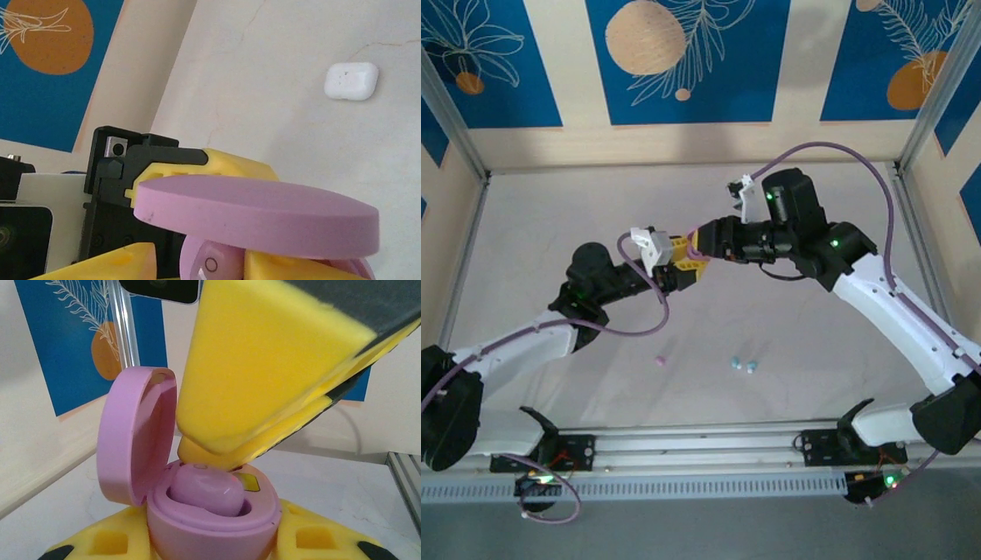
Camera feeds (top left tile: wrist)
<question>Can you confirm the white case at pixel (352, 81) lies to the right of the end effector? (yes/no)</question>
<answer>Yes.</answer>
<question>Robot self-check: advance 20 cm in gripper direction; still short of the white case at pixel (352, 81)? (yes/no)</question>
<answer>Yes.</answer>
